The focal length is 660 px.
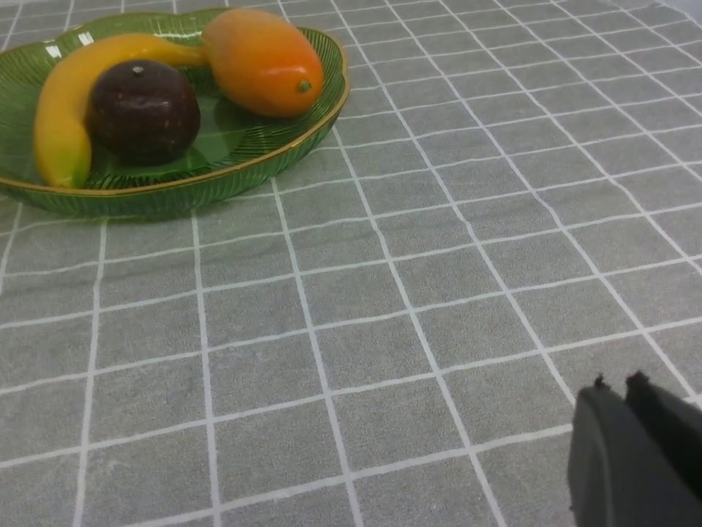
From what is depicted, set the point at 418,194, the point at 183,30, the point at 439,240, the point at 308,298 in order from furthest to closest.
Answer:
the point at 183,30, the point at 418,194, the point at 439,240, the point at 308,298

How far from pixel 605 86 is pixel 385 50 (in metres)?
0.17

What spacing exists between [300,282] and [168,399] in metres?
0.09

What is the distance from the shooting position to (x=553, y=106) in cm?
45.9

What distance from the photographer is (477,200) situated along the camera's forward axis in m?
0.38

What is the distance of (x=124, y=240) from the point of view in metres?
0.36

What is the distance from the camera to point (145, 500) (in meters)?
0.24

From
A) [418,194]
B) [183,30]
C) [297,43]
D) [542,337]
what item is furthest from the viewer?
[183,30]

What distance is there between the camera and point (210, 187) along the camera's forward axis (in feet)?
1.16

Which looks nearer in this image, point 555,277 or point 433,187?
point 555,277

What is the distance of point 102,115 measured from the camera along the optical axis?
0.40 meters

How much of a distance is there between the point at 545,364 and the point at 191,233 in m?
0.20

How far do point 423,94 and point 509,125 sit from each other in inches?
2.87

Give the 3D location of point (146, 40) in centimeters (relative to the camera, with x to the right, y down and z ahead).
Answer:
(-14.2, -15.5, 46.9)

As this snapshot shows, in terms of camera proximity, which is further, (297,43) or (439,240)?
(297,43)

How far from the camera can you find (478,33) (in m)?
0.56

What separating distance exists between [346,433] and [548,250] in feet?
0.49

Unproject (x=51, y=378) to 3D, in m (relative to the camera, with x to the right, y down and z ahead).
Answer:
(-0.130, 0.050, 0.289)

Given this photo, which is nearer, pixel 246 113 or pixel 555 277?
pixel 555 277

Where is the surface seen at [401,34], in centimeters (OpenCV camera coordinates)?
(4.3, -19.4, 56.7)

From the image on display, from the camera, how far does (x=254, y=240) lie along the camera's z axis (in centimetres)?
35.8

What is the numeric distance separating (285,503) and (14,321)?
16.8cm

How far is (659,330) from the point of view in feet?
0.97
